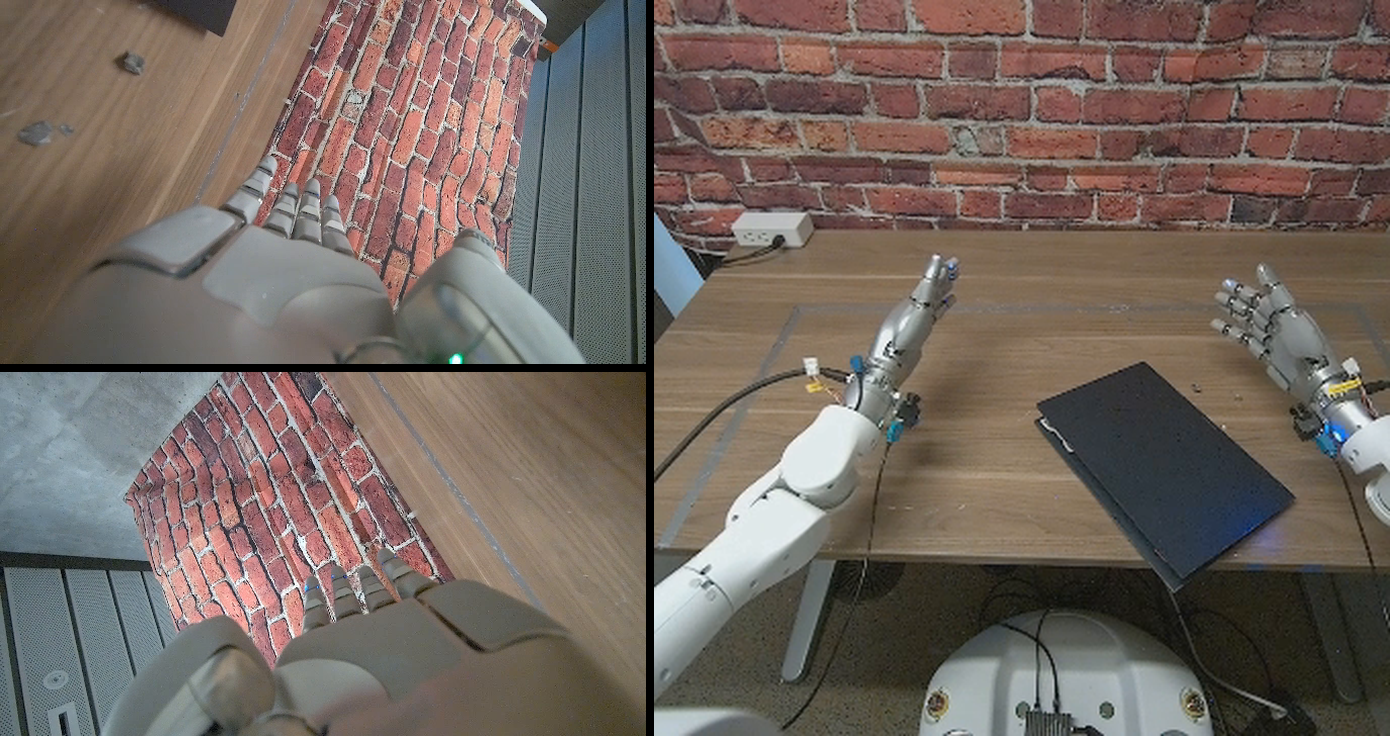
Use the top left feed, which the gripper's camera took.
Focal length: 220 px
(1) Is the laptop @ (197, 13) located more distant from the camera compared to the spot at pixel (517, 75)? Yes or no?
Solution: No
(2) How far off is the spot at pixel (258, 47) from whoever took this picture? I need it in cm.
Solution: From the lens, the spot at pixel (258, 47) is about 33.7 cm away.
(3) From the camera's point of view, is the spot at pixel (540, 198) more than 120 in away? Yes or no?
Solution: No
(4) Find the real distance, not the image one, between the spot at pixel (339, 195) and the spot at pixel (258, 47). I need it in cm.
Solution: The real-world distance between the spot at pixel (339, 195) and the spot at pixel (258, 47) is approximately 40.2 cm.
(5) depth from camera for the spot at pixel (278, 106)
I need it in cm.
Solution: Relative to the camera, the spot at pixel (278, 106) sits at a depth of 59.1 cm.
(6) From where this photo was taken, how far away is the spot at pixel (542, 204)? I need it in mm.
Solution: Seen from the camera, the spot at pixel (542, 204) lies at a depth of 1390 mm.
